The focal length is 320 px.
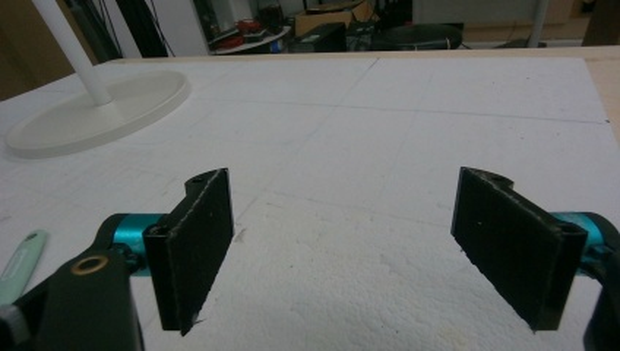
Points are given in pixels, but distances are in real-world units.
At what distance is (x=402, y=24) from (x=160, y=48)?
2.268m

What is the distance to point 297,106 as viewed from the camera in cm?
30.7

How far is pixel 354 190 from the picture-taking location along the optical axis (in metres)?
0.193

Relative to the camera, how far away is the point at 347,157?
0.734 feet

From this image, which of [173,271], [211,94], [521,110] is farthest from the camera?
[211,94]

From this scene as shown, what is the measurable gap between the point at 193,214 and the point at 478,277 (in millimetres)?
120

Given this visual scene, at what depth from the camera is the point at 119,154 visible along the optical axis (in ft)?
0.959

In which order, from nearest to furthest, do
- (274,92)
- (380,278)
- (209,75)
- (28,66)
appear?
(380,278)
(274,92)
(209,75)
(28,66)

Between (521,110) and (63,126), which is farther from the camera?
(63,126)

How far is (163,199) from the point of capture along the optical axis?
22.2cm

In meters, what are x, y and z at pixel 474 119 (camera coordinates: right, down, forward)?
(0.121, -0.041, 0.233)

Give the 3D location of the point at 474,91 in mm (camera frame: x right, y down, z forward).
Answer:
(139, -71, 267)

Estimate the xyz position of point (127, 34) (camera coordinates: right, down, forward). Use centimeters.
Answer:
(-81.1, -62.9, 140.9)

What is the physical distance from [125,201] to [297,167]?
128mm

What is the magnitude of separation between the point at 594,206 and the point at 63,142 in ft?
1.356

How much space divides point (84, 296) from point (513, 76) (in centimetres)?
32.9

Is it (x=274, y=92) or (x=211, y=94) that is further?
(x=211, y=94)

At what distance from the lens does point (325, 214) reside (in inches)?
7.14

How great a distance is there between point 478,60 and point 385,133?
16.2 centimetres

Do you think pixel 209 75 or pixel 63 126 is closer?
pixel 63 126

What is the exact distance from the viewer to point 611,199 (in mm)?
152

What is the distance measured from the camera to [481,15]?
155.6 cm

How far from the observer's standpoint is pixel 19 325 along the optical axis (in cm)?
5.6
